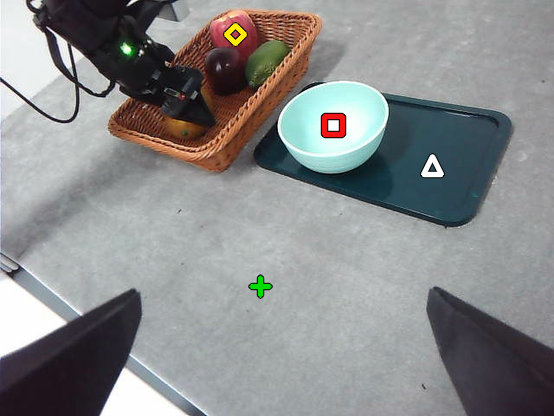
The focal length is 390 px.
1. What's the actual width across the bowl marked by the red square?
11.8 cm.
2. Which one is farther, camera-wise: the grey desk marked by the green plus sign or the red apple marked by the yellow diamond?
The red apple.
